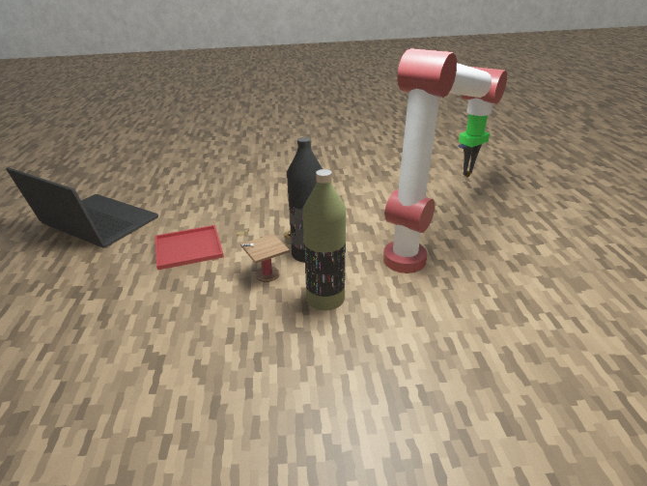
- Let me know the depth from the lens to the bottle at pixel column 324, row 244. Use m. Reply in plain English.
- Somewhere near 0.91 m.
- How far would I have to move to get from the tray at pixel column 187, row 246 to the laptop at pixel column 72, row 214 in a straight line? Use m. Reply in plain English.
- 0.32 m
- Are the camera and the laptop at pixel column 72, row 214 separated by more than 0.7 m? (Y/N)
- Y.
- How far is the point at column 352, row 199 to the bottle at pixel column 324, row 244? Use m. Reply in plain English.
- roughly 0.57 m
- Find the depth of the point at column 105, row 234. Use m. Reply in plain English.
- Estimated at 1.27 m.
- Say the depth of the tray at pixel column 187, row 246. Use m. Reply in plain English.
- 1.23 m from the camera.
